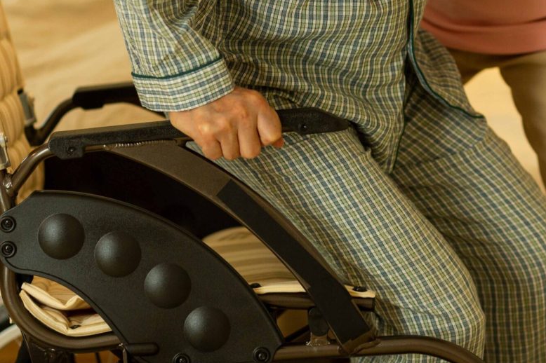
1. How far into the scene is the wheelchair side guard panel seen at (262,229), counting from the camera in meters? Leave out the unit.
1.35
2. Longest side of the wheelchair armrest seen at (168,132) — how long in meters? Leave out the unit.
0.31
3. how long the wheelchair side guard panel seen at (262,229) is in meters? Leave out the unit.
0.33
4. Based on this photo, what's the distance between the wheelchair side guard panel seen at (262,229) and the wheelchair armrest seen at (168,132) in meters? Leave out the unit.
0.14
